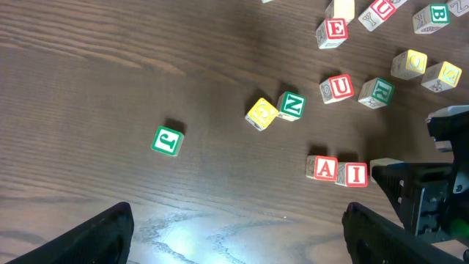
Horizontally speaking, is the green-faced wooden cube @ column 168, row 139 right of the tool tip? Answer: No.
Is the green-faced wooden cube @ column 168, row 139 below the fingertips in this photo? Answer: No.
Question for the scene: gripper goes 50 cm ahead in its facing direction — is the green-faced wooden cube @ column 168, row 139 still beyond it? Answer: No.
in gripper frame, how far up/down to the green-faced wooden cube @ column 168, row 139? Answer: Down by 6.4 cm.
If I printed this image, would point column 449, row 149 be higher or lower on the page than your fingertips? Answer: Higher.
